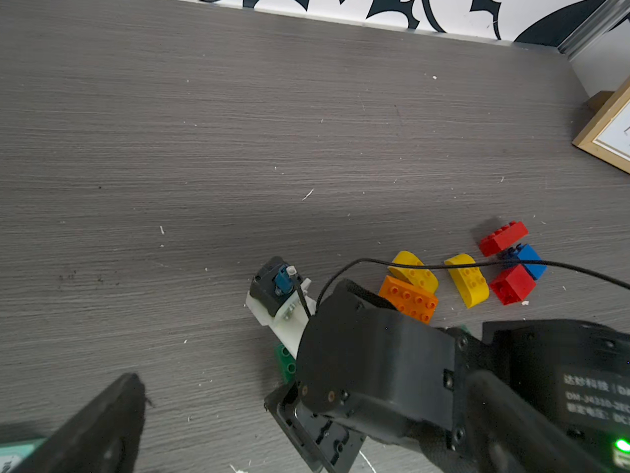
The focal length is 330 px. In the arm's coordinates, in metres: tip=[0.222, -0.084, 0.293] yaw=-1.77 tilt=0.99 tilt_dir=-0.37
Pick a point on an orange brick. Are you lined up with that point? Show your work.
Orange brick: at (414, 302)
Spot straight below the gripper: (232, 398)
Error right in the picture ~ 0.201 m
Error up in the picture ~ 0.092 m
Picture right, in the arm's axes = (cos(yaw), sin(yaw)) = (cos(-1.77), sin(-1.77)) = (-0.198, -0.980)
Picture up, in the arm's axes = (-sin(yaw), cos(yaw)) = (0.980, -0.198)
Move = error right * picture right + error up * picture up = 0.201 * (-0.198, -0.980) + 0.092 * (0.980, -0.198) = (0.050, -0.215) m
New position = tip + move = (0.222, -0.084) + (0.050, -0.215) = (0.272, -0.299) m
Length of the move = sqrt(0.050**2 + (-0.215)**2) = 0.221 m
Lined up (within 0.02 m)? 0.221 >= 0.02, so no
